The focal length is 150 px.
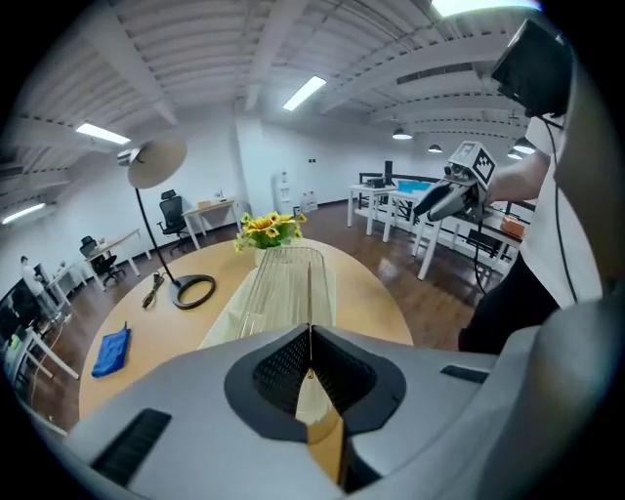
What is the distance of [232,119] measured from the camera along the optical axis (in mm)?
2403

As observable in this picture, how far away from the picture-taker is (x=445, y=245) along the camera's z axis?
1915mm

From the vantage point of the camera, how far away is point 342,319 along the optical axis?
0.286 metres

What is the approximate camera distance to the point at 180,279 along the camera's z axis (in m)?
0.405

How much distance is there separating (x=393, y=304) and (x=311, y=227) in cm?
267.8

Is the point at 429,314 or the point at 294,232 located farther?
the point at 429,314

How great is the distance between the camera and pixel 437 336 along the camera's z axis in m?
0.830

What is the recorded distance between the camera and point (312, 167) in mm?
3627

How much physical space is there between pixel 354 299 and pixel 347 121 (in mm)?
5076

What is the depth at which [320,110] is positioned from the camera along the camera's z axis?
3113 mm

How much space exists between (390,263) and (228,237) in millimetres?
2852

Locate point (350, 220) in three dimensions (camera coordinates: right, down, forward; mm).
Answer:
(716, -537, 2816)

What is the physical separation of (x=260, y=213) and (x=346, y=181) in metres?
2.714

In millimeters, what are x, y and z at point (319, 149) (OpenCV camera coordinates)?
(170, -2617, 3531)

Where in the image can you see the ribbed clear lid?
(284, 284)

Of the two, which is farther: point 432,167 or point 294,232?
point 432,167

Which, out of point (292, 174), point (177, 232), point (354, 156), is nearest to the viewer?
point (177, 232)

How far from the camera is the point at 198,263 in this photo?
1.699ft
